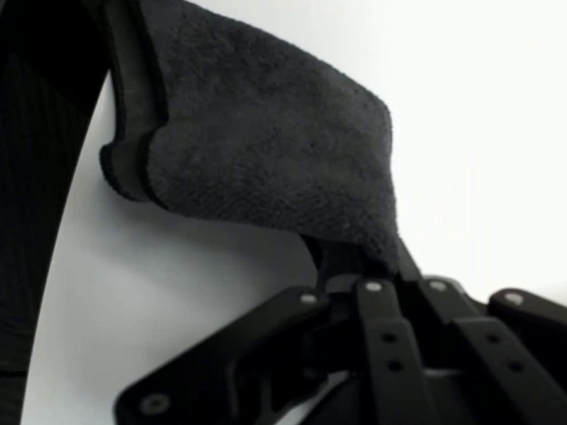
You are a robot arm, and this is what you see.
[request] Estimate the real-world distance between the point at column 404, row 411 and the point at column 501, row 178. A rough figure will do.
[reply] 248 millimeters
[request] Estimate the real-world distance between the point at column 121, row 256 and the point at column 17, row 272. A rough figure will do.
[reply] 1019 millimeters
[request] Estimate the real-world distance between the point at column 98, row 137 and the point at column 274, row 301. A rough figure will do.
[reply] 184 millimeters
[request] The point at column 274, row 301 or the point at column 98, row 137, which one's closer?
[reply] the point at column 274, row 301
